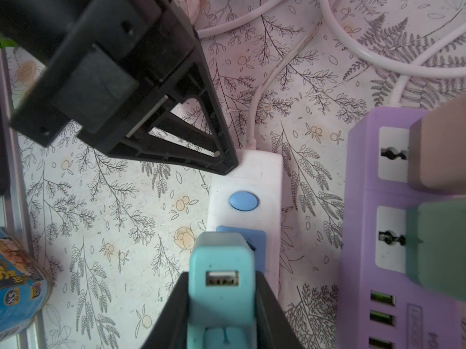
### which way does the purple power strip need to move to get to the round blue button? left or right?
left

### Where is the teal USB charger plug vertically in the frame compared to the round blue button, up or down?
down

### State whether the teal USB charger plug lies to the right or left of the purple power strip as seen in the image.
left

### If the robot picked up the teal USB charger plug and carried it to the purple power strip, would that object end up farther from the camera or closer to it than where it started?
farther

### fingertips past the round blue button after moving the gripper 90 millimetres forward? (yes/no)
yes

